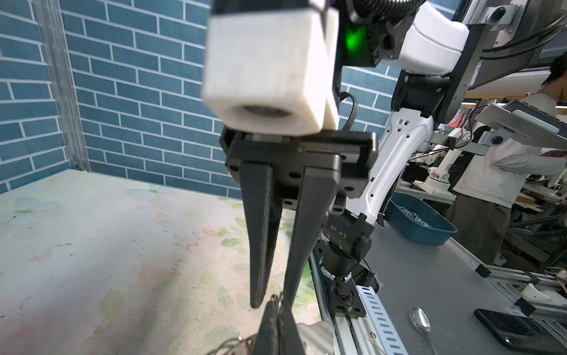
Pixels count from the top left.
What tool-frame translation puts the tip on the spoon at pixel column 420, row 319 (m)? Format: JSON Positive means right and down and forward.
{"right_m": 0.269, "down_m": 0.282, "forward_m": 0.166}

